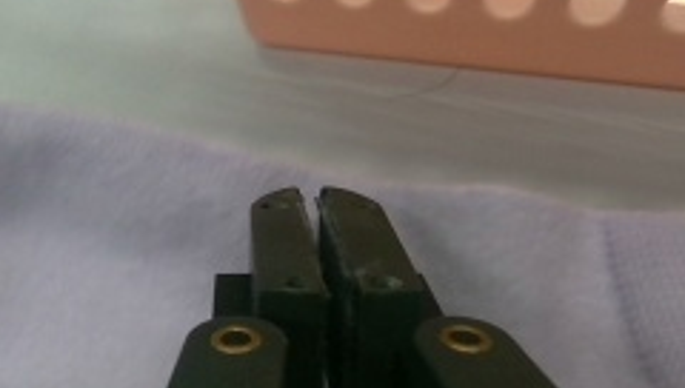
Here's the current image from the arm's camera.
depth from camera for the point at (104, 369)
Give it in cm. About 9.2 cm
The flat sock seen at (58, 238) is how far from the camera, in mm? About 105 mm
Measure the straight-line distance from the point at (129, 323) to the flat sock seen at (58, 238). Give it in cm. About 2.3 cm
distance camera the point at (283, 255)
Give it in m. About 0.080 m
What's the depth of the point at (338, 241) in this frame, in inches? About 3.3 in
